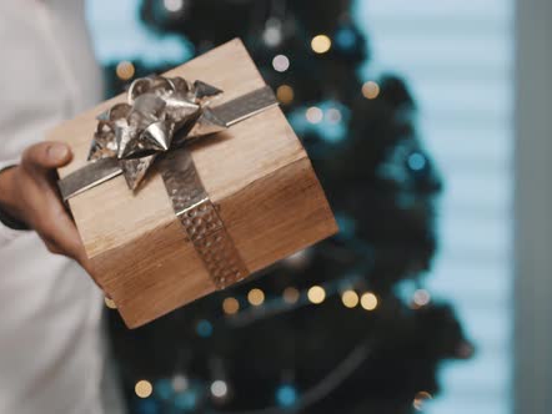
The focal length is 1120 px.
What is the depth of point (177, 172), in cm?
97.6
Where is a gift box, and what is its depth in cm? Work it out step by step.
Location: (190, 185)
Edges: (90, 262), (280, 112)
Size in the image = sqrt((280 - 90)^2 + (262 - 112)^2) = 242 px
Physical size ≈ 21.1 cm
Depth = focal length * physical size / size in the image = 1120 * 21.1 / 242 = 97.7 cm
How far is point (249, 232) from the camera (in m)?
0.986
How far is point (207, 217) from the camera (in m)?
0.965
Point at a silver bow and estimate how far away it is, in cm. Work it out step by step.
Location: (154, 122)
Edges: (89, 158), (217, 89)
Size in the image = sqrt((217 - 89)^2 + (158 - 89)^2) = 145 px
Physical size ≈ 12.7 cm
Depth = focal length * physical size / size in the image = 1120 * 12.7 / 145 = 98.1 cm
